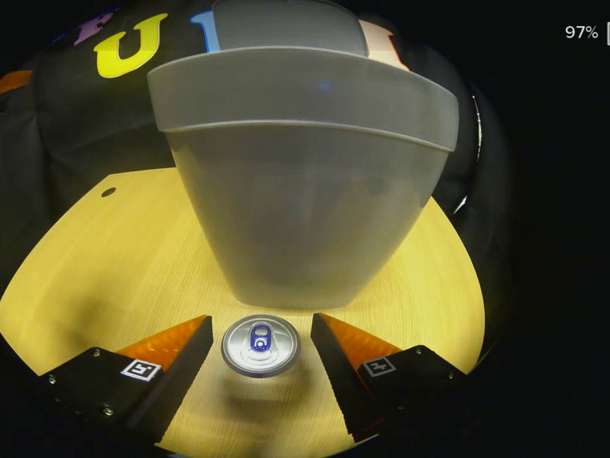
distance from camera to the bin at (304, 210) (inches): 4.6
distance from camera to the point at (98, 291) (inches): 7.0
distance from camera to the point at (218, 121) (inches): 2.8
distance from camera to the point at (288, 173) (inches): 3.8
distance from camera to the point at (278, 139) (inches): 3.2
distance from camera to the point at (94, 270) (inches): 7.9
